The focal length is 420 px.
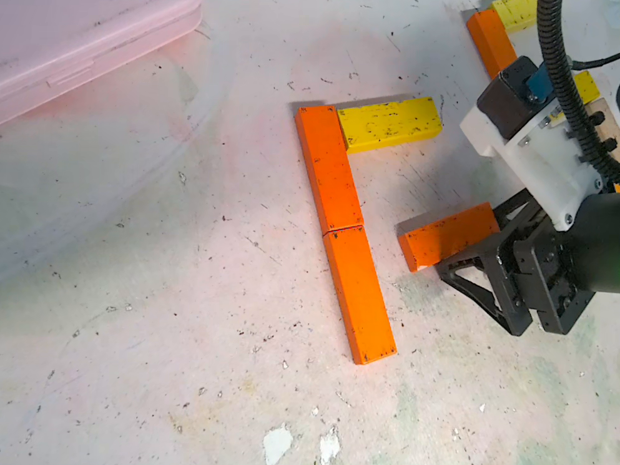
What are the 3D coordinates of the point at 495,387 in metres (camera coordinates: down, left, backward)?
(0.117, -0.149, -0.316)

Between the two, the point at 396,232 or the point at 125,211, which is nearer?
the point at 125,211

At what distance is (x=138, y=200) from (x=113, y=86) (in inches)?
2.86

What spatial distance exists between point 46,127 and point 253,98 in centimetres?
12.6

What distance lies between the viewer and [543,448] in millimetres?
316

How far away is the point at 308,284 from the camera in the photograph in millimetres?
295

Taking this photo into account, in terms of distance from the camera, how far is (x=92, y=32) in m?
0.259

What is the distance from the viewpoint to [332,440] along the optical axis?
27.6 centimetres

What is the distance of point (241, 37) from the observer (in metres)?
0.324

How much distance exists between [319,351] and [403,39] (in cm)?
26.0

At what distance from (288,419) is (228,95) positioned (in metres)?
0.211

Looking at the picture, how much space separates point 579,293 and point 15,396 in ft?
1.042

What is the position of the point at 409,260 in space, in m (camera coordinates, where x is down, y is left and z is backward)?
(0.021, -0.078, -0.316)

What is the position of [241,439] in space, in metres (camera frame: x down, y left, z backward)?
(0.119, 0.040, -0.263)

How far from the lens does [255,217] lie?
296 millimetres

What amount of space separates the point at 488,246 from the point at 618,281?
2.89 inches

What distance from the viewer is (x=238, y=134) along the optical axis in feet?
1.004

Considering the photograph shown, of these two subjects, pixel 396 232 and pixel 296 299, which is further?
pixel 396 232

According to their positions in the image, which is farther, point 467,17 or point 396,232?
point 467,17

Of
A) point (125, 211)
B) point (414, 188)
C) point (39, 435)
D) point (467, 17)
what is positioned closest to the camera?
point (39, 435)

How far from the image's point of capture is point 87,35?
25.8 centimetres

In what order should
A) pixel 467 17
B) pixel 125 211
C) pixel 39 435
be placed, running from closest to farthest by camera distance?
1. pixel 39 435
2. pixel 125 211
3. pixel 467 17

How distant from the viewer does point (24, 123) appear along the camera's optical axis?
273 millimetres
